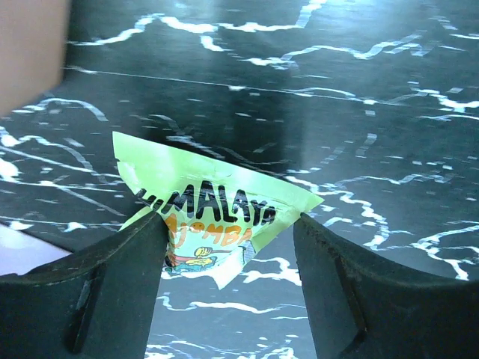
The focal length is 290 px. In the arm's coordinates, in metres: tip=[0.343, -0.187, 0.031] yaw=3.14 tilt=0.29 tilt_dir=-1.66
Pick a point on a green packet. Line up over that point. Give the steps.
Green packet: pixel (223, 209)
Going straight down, the gripper lands at: (230, 218)
Offset right in the image ≈ -0.004 m
Offset up in the image ≈ 0.013 m
Image right, in the arm's axes = (cos(yaw), sin(yaw)) = (cos(3.14), sin(3.14)) = (-1.000, 0.002)
Image up, in the arm's axes = (-sin(yaw), cos(yaw)) = (-0.002, -1.000)
Move = offset right × image right + offset up × image up = -0.004 × (-1.000, 0.002) + 0.013 × (-0.002, -1.000) = (0.004, -0.013) m
Target = tip + move = (0.343, -0.187) + (0.004, -0.013) = (0.347, -0.200) m
Length of the move = √(0.004² + (-0.013)²) = 0.014 m
Already lined up (within 0.02 m)? 0.014 < 0.02, so yes
